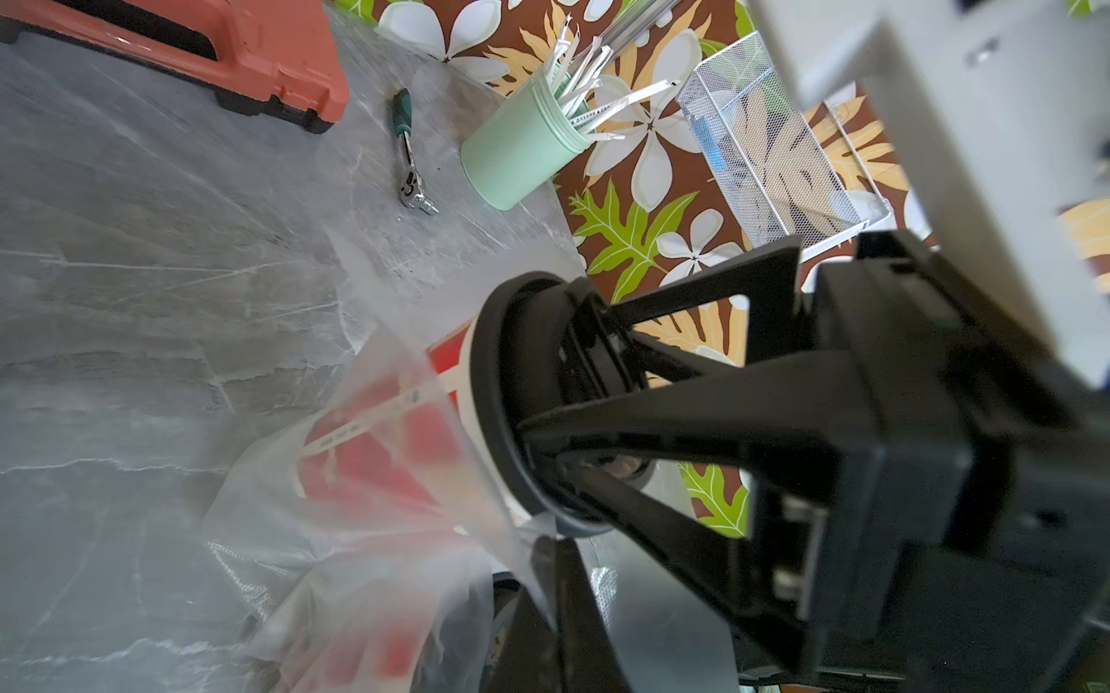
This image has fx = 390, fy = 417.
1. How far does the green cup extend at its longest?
0.151 metres.
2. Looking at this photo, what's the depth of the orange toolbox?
0.284 metres.
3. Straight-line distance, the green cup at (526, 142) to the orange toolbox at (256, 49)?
0.272 metres.
